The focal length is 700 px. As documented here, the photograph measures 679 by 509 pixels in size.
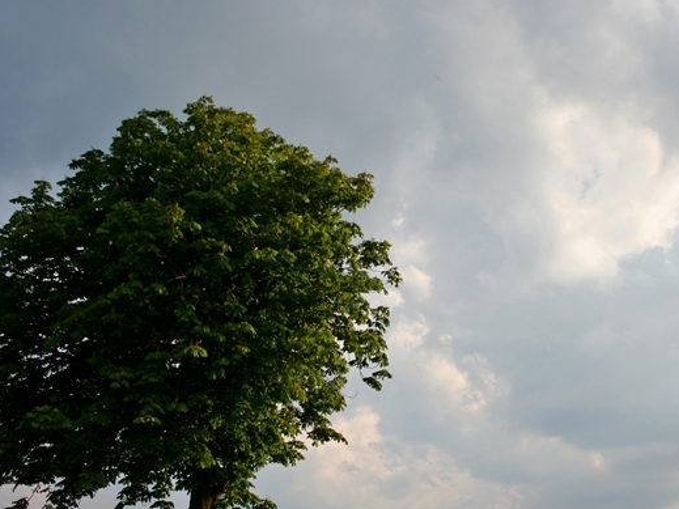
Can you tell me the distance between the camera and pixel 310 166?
20.8 m

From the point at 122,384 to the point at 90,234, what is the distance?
5.10 metres

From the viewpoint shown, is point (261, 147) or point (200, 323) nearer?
point (200, 323)

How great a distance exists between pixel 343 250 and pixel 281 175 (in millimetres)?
2815

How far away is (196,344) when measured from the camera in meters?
17.6

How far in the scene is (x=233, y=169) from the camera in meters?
20.8

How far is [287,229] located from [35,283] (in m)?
7.57

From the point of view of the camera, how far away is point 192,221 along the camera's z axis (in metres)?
18.8

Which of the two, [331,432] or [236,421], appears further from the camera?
[331,432]

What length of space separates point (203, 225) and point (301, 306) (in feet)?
11.5

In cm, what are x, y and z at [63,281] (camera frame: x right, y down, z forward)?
(-801, 82, 2097)

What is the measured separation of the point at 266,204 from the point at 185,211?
2.64 meters

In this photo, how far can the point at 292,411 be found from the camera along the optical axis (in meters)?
20.1

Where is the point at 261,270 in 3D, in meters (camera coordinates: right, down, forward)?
(-2.14, 0.44, 19.41)

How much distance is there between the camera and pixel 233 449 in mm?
18973

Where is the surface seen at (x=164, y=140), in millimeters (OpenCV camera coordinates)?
(-5234, -3392, 21643)

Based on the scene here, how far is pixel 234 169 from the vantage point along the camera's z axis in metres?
20.8

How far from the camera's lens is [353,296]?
2023cm

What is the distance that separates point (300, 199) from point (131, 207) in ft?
15.1

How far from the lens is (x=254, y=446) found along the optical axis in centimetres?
1903
